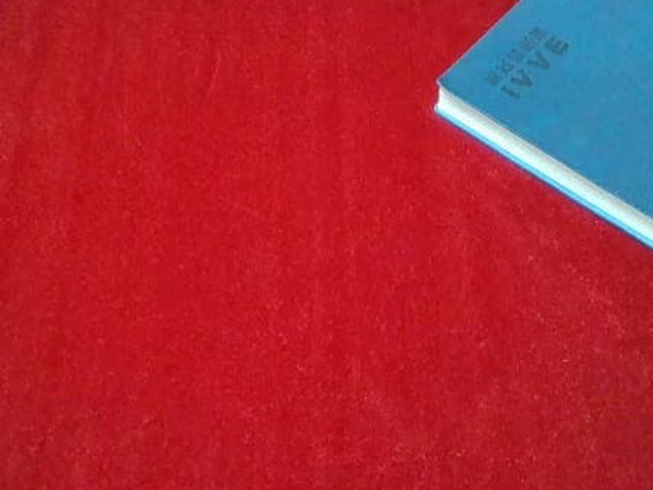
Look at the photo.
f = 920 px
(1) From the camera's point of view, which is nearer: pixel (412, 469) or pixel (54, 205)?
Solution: The closer one is pixel (412, 469).
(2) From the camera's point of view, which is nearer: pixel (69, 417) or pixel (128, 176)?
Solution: The closer one is pixel (69, 417).
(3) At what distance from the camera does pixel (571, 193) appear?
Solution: It's about 39.1 cm away.
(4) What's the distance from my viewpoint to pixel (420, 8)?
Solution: About 44.9 cm.
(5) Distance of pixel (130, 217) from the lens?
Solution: Roughly 39.5 cm.
